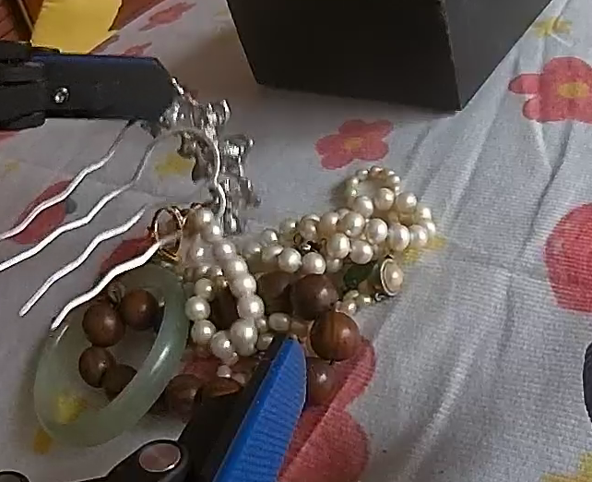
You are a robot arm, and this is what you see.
The camera is separated from the open black box located at (x=391, y=42) by 22.5 centimetres.
The surface at (x=258, y=307) lies at roughly 16.6 centimetres from the camera.
Comparing the yellow cushion located at (x=78, y=9) with the silver hair comb located at (x=78, y=220), the nearer to the camera is the silver hair comb.
The open black box located at (x=391, y=42) and the surface at (x=258, y=307) are 12.8 centimetres apart.
In the depth comparison of the surface at (x=146, y=150) and the surface at (x=563, y=448), the closer one is the surface at (x=563, y=448).
In this image, the depth of the surface at (x=320, y=443) is roughly 14.6 centimetres.
The scene depth at the surface at (x=270, y=316) is 17.0 centimetres.
Judging by eye, the surface at (x=240, y=277) is 16.7 centimetres from the camera.
